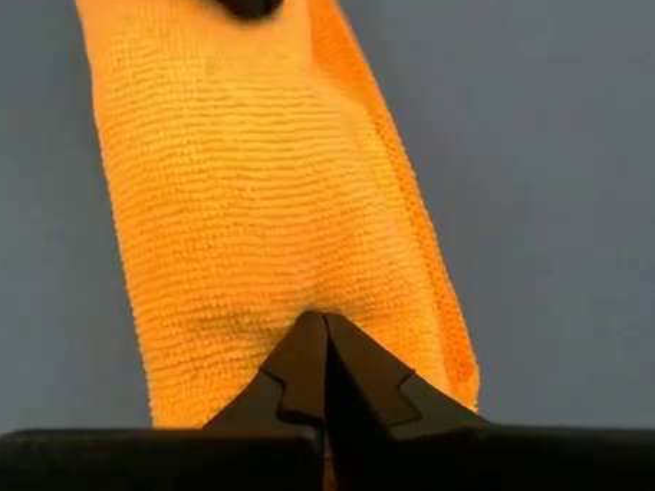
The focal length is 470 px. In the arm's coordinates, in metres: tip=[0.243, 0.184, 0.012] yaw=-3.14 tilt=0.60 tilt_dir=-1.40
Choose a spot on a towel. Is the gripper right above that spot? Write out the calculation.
Towel: at (273, 224)
Where the gripper would land: (319, 337)
Offset right in the image ≈ -0.008 m
Offset up in the image ≈ 0.022 m
Image right, in the arm's axes = (cos(yaw), sin(yaw)) = (cos(-3.14), sin(-3.14)) = (-1.000, -0.002)
Image up, in the arm's axes = (-sin(yaw), cos(yaw)) = (0.002, -1.000)
Move = offset right · image right + offset up · image up = -0.008 · (-1.000, -0.002) + 0.022 · (0.002, -1.000) = (0.008, -0.022) m
Target = tip + move = (0.243, 0.184) + (0.008, -0.022) = (0.251, 0.162) m
Distance to move = √(0.008² + (-0.022)²) = 0.023 m
Lined up (within 0.02 m)? 0.023 ≥ 0.02, so no
